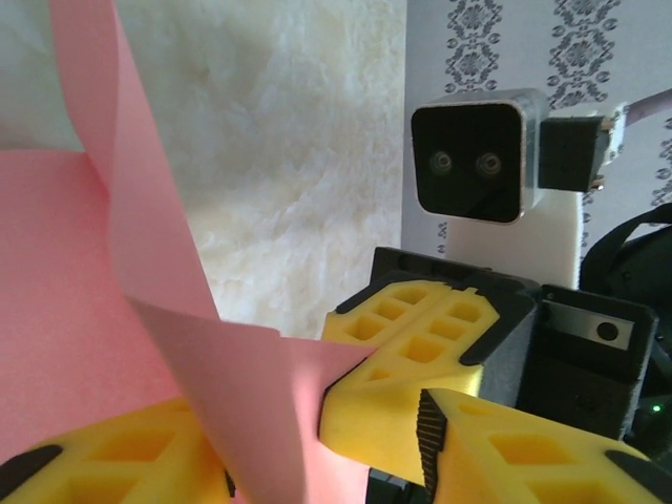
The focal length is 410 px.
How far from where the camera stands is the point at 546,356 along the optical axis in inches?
5.78

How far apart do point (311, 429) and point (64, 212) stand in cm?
12.1

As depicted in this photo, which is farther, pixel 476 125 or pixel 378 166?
pixel 378 166

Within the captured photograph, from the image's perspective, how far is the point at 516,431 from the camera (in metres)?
0.07

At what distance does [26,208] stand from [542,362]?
0.19m

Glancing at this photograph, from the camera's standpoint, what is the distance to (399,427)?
0.10m

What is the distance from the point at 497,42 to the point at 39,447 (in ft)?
2.12

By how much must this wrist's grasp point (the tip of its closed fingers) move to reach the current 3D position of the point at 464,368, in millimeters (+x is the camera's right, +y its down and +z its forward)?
(32, -7, 7)

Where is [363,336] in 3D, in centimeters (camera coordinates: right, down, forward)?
(1.1, 2.5, 12.6)

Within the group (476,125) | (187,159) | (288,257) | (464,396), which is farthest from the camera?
(288,257)

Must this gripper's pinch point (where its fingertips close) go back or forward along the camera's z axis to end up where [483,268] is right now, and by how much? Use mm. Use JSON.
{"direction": "forward", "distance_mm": 68}

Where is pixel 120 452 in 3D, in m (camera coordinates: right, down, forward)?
(-0.035, 0.033, 0.068)

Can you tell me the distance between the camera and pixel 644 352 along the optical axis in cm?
12.7

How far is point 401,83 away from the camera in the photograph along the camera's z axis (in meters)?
0.53

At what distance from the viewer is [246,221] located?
260mm

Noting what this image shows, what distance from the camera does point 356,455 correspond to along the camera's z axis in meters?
0.10

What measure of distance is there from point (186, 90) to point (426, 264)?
5.71 inches

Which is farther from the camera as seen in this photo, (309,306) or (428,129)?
(309,306)

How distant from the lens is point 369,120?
0.44 m

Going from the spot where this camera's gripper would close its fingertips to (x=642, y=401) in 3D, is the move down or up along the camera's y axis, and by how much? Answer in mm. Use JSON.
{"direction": "down", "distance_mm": 36}

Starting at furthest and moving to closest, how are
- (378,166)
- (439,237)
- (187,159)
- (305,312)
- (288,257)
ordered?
(439,237)
(378,166)
(305,312)
(288,257)
(187,159)

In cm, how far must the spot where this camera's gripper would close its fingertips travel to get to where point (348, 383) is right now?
0.8

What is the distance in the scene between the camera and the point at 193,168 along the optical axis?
215 millimetres

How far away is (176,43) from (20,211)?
109 millimetres

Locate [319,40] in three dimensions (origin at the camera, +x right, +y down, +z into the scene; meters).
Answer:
(-0.007, -0.170, 0.324)

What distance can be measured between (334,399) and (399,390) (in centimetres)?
1.5

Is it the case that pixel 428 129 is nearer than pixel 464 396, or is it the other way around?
pixel 464 396
